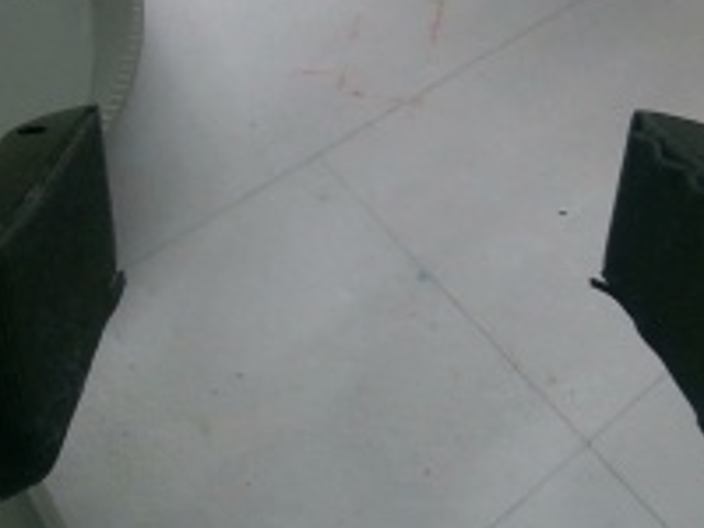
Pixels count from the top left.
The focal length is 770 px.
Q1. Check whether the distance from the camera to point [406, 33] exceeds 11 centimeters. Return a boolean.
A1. true

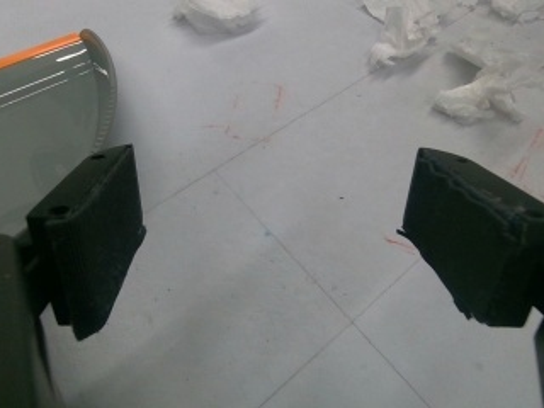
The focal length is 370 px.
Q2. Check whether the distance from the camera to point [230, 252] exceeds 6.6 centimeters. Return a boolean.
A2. true

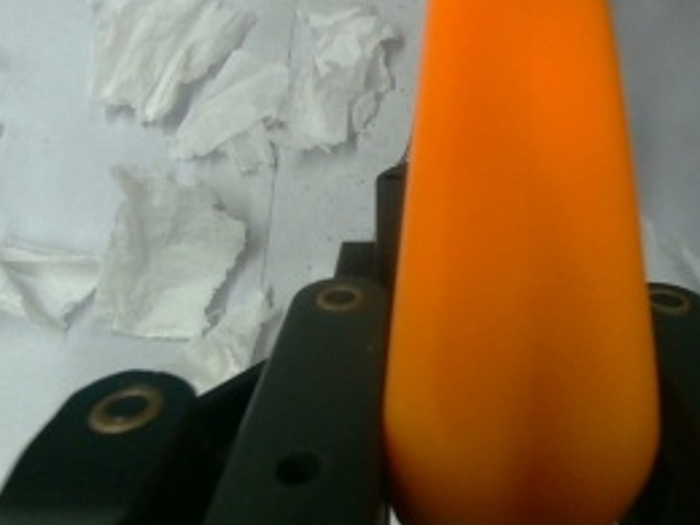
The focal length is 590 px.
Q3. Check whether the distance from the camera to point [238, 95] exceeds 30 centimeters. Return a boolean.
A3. false

